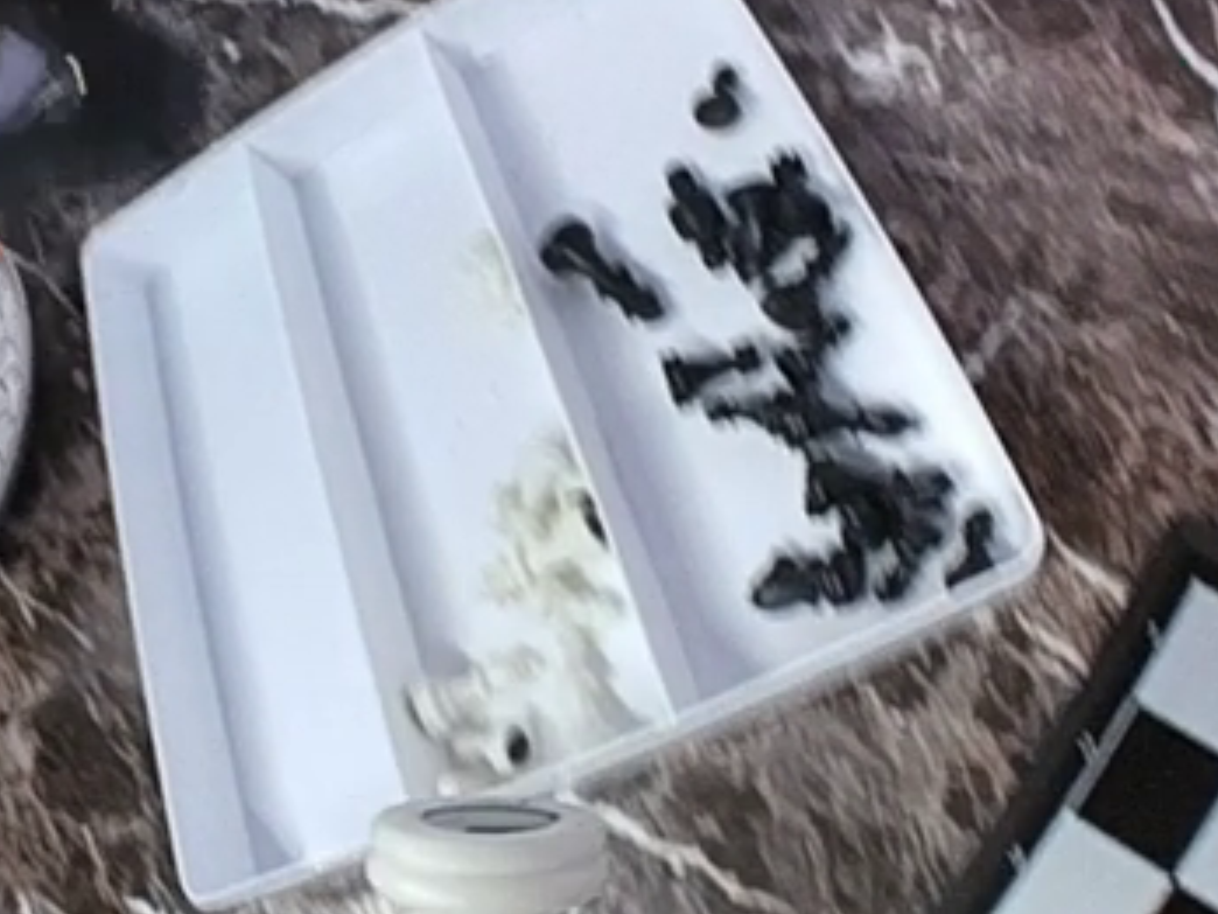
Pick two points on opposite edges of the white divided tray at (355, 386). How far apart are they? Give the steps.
True size ≈ 26.8 cm
Edges: (133, 603), (870, 213)
Size in pixels = √((870 - 133)² + (603 - 213)²) = 834 px
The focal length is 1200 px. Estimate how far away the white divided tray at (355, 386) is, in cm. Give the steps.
Distance = focal length · true size / size in pixels = 1200 · 26.8 / 834 = 38.6 cm
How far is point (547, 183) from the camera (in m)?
0.40
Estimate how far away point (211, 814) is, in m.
0.37
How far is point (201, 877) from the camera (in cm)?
34.7
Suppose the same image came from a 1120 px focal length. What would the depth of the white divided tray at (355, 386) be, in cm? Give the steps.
Distance = focal length · true size / size in pixels = 1120 · 26.8 / 834 = 36.0 cm
